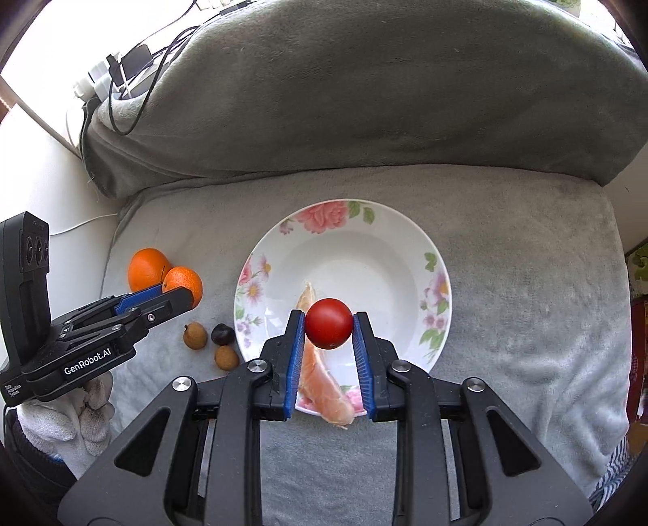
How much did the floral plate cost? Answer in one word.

Unknown

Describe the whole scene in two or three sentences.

A black gripper with blue pads holds a red tomato over a white plate with a pink flower pattern, and a peeled citrus segment lies across the plate's edge. The plate sits on a soft grey cloth, with two orange fruits and a few small round brown and dark items to its left. A second gripper, held by a gloved hand, reaches in from the left, and black cables run along the top left.

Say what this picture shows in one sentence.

A robot gripper holds a small red tomato above a white floral plate on a grey cloth, while another gripper on the left is by two orange fruits.

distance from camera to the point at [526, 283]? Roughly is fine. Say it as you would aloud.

Seven inches.

